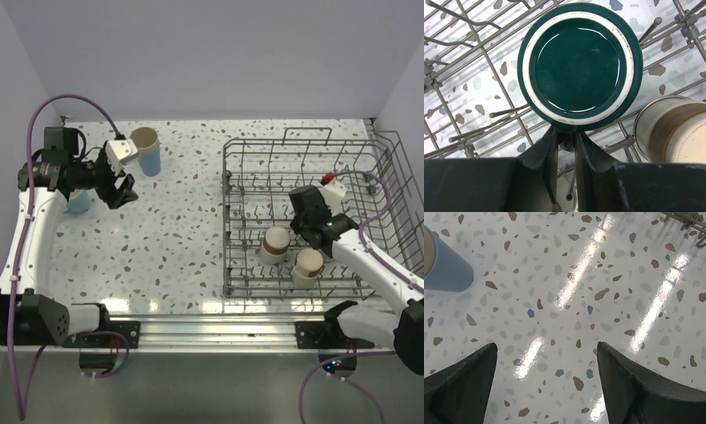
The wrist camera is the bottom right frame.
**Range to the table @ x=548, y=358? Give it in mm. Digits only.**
388

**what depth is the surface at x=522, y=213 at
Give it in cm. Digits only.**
40.2

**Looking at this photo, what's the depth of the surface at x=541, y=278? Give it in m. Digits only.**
0.395

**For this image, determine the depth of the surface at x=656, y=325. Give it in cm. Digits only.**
37.9

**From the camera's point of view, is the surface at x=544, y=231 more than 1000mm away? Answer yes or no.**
no

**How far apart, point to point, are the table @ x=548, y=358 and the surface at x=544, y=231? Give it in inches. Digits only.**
9.0

